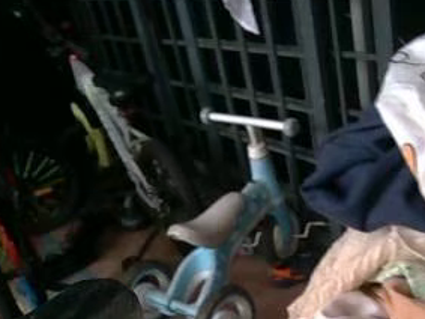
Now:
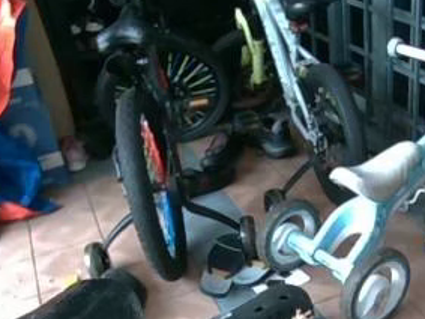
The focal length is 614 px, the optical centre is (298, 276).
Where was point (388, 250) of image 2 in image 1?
[228, 287]
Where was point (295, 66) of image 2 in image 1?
[130, 146]
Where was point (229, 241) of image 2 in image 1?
hidden
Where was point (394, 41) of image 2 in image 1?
[205, 110]
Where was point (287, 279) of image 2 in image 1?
out of view
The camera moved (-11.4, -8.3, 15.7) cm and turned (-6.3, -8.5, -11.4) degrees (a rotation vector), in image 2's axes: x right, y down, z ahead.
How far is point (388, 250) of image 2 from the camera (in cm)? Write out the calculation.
In image 1: (228, 287)
Lens distortion: small
Without the rotation = (228, 287) rotated by (6.3, 8.5, 11.4) degrees = (325, 215)
Parallax in x = 325 - 388 = -63 px
Pixels from centre = 325 - 298 = 27 px
Depth = (focal length · move right - pixels from centre · move ahead) / parallax = (614 · (-11.4) - 27 · 15.7) / (-63) = (-6999.6 - 423.9) / (-63) = -7423.5 / (-63) = 117.8 cm
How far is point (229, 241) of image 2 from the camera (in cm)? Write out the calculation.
In image 1: hidden, so can't triangulate
Estimated depth ≈ 144.6 cm
